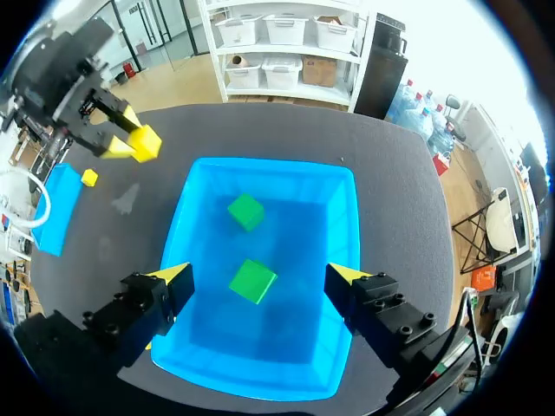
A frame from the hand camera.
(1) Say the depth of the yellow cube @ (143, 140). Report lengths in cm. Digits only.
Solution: 17.2
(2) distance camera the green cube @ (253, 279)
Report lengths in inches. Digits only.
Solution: 5.4
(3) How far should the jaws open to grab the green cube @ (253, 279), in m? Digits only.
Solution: 0.027
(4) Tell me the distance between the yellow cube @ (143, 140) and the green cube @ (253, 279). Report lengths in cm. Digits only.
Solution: 19.3
